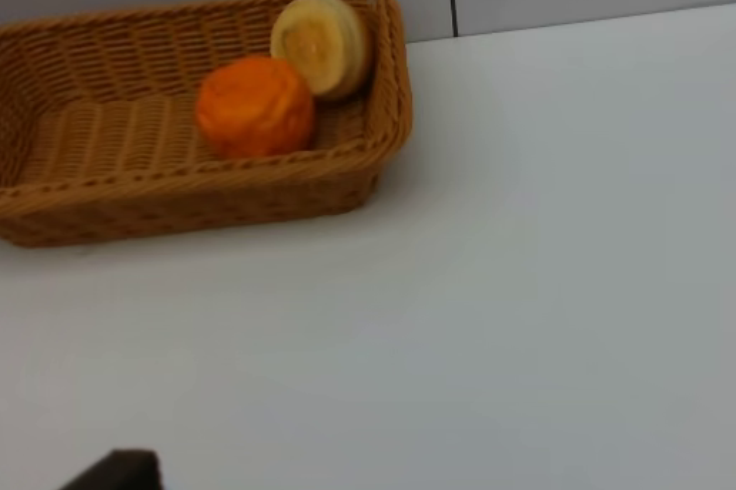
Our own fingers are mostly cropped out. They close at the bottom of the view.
The orange near column 254, row 104 lies ahead of the gripper tips, along the gripper axis, by 16.8 in.
In this image, the orange near column 254, row 104 sits on the gripper's left.
